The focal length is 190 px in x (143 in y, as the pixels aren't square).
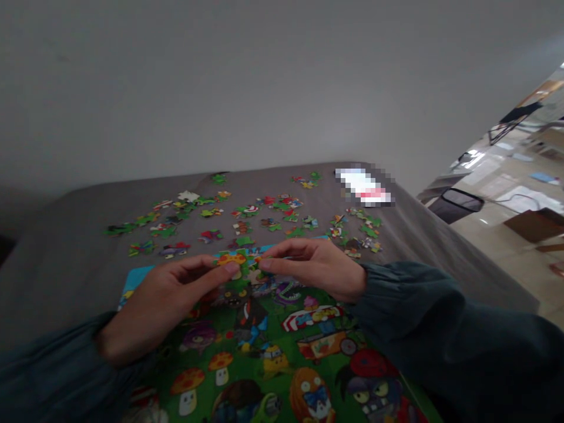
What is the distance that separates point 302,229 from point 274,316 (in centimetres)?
17.5

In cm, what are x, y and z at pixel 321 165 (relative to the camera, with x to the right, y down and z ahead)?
(10.4, -16.1, 48.6)

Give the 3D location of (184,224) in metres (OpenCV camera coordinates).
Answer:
(-0.163, 0.029, 0.329)

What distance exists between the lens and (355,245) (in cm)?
31.7

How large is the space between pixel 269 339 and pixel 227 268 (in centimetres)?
12.4

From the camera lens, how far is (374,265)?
20.2 centimetres

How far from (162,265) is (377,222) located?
35.1 centimetres

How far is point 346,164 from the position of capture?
0.488 metres

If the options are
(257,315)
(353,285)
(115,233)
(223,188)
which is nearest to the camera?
(353,285)

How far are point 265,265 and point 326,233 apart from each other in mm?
166

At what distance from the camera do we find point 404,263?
0.222 metres

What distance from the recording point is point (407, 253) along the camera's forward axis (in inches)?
12.14

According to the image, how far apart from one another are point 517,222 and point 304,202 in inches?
78.01

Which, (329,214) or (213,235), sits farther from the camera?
(329,214)

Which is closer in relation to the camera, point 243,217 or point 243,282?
point 243,282

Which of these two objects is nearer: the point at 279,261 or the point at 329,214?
the point at 279,261

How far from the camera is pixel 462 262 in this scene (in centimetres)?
29.7

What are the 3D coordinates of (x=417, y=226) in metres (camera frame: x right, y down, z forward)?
(0.266, 0.039, 0.352)

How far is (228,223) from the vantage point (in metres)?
0.338

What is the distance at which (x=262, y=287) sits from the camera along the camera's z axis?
257 millimetres

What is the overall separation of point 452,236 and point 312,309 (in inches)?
12.54

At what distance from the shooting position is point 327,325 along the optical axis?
0.740 ft

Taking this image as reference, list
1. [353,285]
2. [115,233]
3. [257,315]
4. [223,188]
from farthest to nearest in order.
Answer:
[223,188] → [115,233] → [257,315] → [353,285]
